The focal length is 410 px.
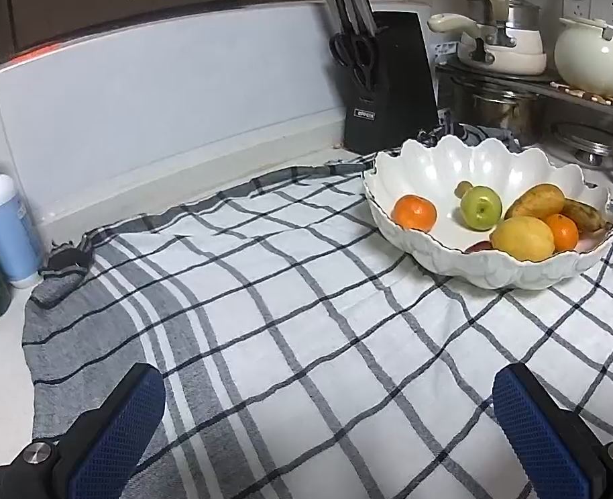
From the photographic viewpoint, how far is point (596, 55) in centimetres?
49.6

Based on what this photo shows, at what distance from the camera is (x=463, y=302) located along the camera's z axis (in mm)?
347

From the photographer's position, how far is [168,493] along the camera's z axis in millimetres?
223

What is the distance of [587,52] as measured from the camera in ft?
1.660

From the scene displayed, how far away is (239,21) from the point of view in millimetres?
519

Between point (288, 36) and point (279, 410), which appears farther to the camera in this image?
point (288, 36)

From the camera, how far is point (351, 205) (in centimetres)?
51.8

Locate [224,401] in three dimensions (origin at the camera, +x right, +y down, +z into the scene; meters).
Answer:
(-0.061, 0.112, 0.286)

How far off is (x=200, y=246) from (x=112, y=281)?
0.109m

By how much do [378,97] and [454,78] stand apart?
21.4cm

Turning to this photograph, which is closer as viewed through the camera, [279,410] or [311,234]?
[279,410]

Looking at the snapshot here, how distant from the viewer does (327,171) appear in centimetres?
58.5

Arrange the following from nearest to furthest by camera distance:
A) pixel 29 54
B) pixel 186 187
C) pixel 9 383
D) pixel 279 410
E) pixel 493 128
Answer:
pixel 279 410 < pixel 9 383 < pixel 29 54 < pixel 186 187 < pixel 493 128

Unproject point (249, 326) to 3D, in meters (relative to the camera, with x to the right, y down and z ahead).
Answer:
(-0.049, 0.066, 0.352)

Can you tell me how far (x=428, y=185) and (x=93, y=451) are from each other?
489mm

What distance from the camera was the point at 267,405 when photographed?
28.2 cm

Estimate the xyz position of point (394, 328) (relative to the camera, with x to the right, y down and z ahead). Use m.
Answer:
(0.073, 0.066, 0.336)

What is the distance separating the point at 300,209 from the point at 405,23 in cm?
33.0

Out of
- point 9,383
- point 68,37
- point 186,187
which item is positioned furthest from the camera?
point 186,187

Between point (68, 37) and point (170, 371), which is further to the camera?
point (68, 37)

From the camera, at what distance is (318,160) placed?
0.651m

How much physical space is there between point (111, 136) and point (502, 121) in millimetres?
635

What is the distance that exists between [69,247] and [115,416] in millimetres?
411
